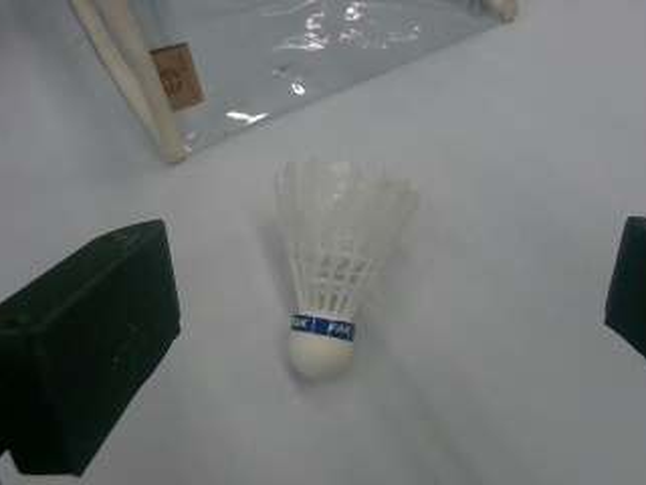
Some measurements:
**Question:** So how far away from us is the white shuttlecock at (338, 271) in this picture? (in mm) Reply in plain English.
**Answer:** Measured from the camera, the white shuttlecock at (338, 271) is 177 millimetres away.

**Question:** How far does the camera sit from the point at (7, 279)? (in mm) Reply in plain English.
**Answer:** The point at (7, 279) lies at roughly 213 millimetres from the camera.

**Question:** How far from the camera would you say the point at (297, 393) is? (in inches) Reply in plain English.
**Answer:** The camera is separated from the point at (297, 393) by 7.0 inches.

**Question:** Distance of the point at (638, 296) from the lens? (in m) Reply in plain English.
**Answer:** In camera coordinates, the point at (638, 296) has a depth of 0.077 metres.

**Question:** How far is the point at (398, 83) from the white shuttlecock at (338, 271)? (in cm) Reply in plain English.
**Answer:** Going straight from the point at (398, 83) to the white shuttlecock at (338, 271) covers 14.7 centimetres.

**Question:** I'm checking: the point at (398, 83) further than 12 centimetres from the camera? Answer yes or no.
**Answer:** yes

